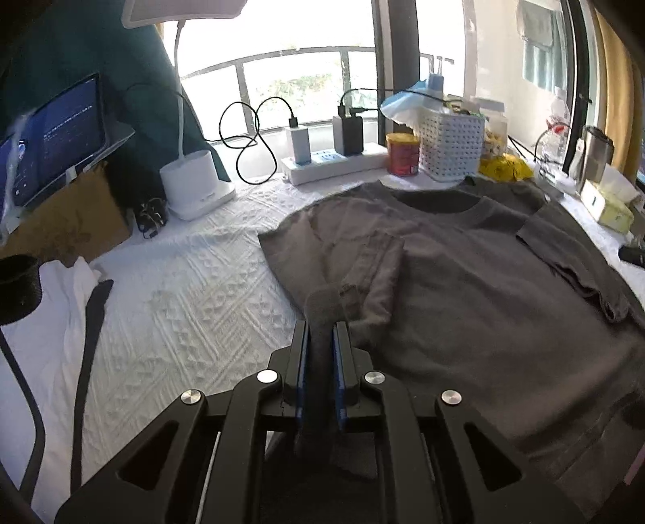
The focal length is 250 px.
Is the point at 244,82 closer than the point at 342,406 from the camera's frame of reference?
No

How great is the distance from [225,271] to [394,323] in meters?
0.17

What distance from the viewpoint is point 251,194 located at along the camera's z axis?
0.36 m

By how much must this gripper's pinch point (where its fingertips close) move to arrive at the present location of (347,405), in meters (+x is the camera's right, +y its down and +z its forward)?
(0.008, 0.008, -0.063)

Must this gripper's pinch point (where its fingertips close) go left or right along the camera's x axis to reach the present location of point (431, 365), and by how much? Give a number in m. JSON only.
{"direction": "right", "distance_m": 0.074}

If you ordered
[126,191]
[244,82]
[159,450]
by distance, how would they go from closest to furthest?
1. [159,450]
2. [126,191]
3. [244,82]

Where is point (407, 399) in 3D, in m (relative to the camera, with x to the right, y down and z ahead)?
(0.026, 0.040, 0.064)

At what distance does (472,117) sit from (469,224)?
0.18 metres

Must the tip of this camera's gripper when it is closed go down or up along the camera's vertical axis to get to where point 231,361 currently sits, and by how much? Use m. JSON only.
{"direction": "down", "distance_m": 0.035}

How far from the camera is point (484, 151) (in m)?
0.32

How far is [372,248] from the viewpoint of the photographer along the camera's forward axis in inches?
9.01

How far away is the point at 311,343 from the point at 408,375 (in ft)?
0.24

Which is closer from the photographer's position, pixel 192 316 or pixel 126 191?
pixel 192 316

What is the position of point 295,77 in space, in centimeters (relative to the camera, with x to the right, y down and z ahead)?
(-18.5, -136.3, 140.4)

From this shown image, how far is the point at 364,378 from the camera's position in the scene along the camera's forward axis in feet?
0.25

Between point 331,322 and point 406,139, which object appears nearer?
point 331,322

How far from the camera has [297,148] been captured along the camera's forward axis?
0.35 meters

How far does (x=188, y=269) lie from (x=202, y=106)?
178.9 centimetres

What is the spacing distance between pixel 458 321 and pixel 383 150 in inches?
13.04

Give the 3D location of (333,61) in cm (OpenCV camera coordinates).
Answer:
(9.2, -149.4, 134.6)

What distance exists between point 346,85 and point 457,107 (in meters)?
1.60

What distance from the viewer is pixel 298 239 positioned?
24.6 cm

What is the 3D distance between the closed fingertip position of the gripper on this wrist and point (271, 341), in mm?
62

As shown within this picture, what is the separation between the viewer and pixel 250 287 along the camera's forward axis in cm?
21.8

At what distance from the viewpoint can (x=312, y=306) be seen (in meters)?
0.14

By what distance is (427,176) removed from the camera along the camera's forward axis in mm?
362

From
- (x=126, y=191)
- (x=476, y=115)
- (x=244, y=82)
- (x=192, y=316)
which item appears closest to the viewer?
(x=192, y=316)
